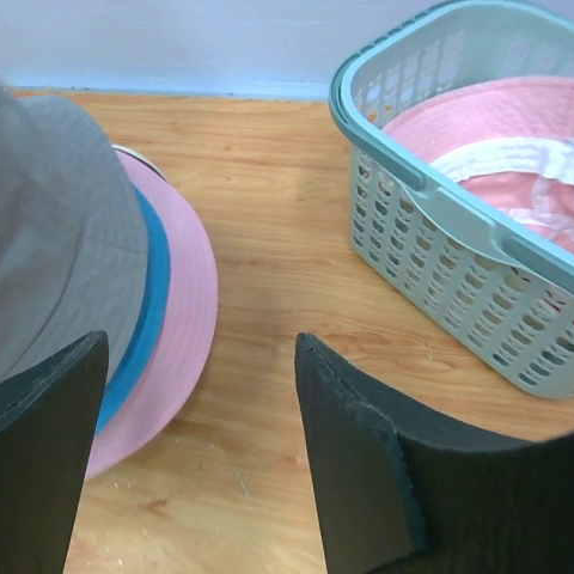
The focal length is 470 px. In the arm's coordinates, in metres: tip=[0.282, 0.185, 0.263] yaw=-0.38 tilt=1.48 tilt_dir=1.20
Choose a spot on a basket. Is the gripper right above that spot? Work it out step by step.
Basket: at (523, 301)
Spot straight below the gripper: (261, 497)
Error right in the picture: about 0.180 m
Error up in the picture: about 0.088 m
Picture right, in the arm's axes = (cos(yaw), sin(yaw)) = (cos(-0.38), sin(-0.38)) = (0.929, -0.371)
Picture up, in the arm's axes = (-sin(yaw), cos(yaw)) = (0.371, 0.929)
Move = error right * picture right + error up * picture up = 0.180 * (0.929, -0.371) + 0.088 * (0.371, 0.929) = (0.200, 0.015) m
Goal = tip + move = (0.282, 0.185) + (0.200, 0.015) = (0.482, 0.200) m
Length of the move = sqrt(0.200^2 + 0.015^2) = 0.201 m
Lined up (within 0.02 m)? 0.201 >= 0.02, so no
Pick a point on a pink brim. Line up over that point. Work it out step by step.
Pink brim: at (169, 379)
Spot straight below the gripper: (261, 497)
Error right in the picture: about -0.048 m
Error up in the picture: about 0.052 m
Picture right, in the arm's axes = (cos(yaw), sin(yaw)) = (cos(-0.38), sin(-0.38)) = (0.929, -0.371)
Picture up, in the arm's axes = (-sin(yaw), cos(yaw)) = (0.371, 0.929)
Move = error right * picture right + error up * picture up = -0.048 * (0.929, -0.371) + 0.052 * (0.371, 0.929) = (-0.025, 0.066) m
Goal = tip + move = (0.282, 0.185) + (-0.025, 0.066) = (0.257, 0.251) m
Length of the move = sqrt((-0.025)^2 + 0.066^2) = 0.071 m
Already lined up (within 0.02 m)? 0.071 >= 0.02, so no
